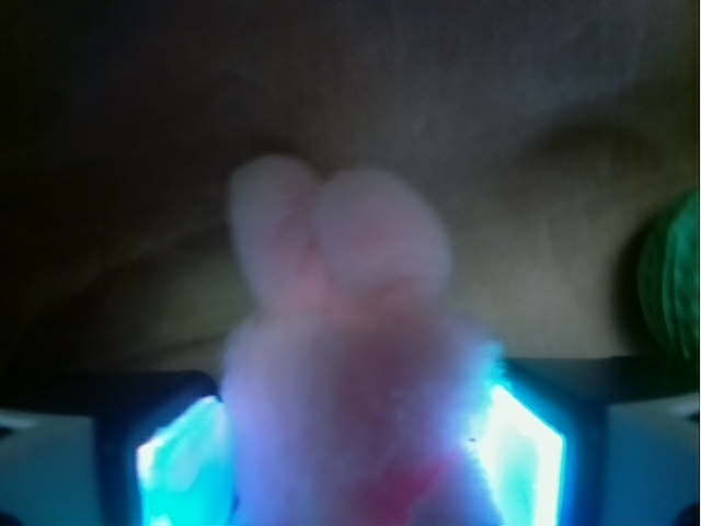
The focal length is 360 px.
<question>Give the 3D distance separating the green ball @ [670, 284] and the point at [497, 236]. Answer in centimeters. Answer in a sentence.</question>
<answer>My estimate is 3.2 centimeters.</answer>
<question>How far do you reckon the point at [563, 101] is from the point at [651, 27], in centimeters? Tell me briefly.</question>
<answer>2.4 centimeters or so.</answer>
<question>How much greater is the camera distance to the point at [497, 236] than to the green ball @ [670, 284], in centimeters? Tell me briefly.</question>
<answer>Something like 2.0 centimeters.</answer>
